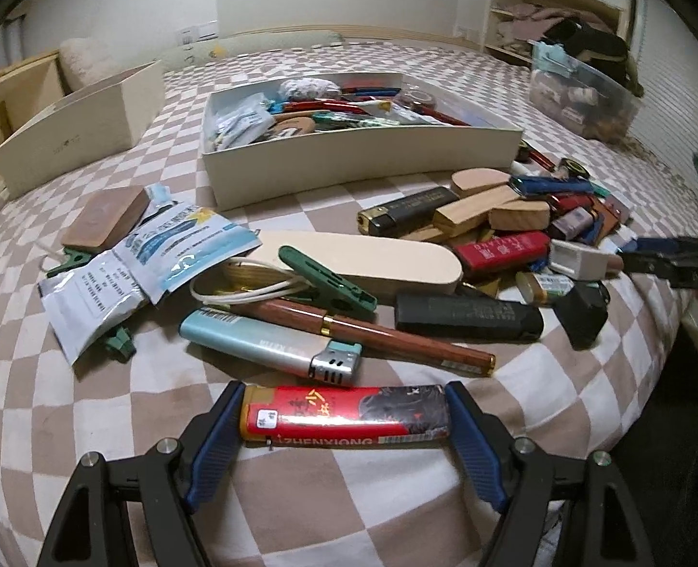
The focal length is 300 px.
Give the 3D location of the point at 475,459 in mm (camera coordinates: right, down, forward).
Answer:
(40, 54, 74)

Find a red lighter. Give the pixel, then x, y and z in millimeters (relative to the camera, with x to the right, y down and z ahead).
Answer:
[343, 414], at (-2, 46, 98)

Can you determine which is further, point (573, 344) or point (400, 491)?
point (573, 344)

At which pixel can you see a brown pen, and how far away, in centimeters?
(370,332), 12.6 centimeters

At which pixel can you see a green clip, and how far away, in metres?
[327, 279], 0.134 metres

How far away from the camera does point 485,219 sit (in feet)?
0.628

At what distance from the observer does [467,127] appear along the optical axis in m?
0.225

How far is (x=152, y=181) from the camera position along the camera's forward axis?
24.2 centimetres

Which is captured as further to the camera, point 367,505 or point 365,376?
point 365,376

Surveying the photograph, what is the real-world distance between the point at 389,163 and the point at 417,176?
0.032 metres

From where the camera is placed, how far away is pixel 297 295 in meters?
0.140

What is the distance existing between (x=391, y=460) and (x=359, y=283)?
0.083 meters

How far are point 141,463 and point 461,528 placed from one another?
0.360 ft

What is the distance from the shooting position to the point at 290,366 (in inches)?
4.38

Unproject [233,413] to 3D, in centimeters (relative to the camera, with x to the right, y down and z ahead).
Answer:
(-4.0, 4.4, 9.0)

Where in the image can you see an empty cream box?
(81,127)

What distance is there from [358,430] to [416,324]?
5.6 cm

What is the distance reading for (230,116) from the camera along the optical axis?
317 mm

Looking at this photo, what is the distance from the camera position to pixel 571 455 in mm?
91

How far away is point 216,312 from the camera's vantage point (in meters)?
0.127

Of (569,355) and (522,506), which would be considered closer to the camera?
(522,506)

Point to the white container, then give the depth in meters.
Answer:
(360, 144), 0.208 meters

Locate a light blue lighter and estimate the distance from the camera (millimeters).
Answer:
[269,347], 114 millimeters
